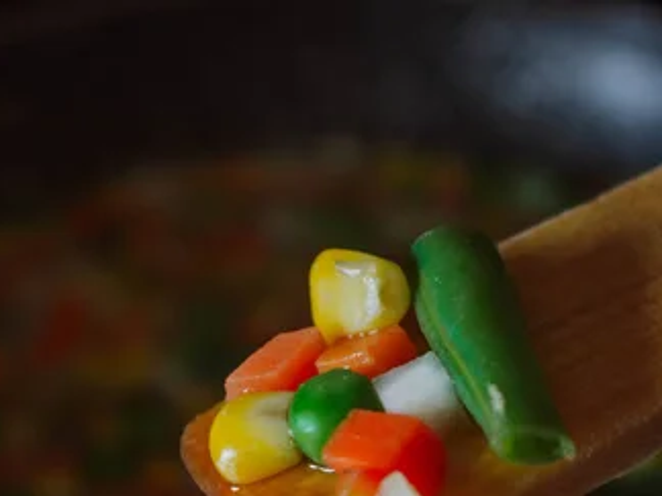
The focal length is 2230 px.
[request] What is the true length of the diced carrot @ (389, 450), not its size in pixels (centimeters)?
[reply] 1.1 cm.
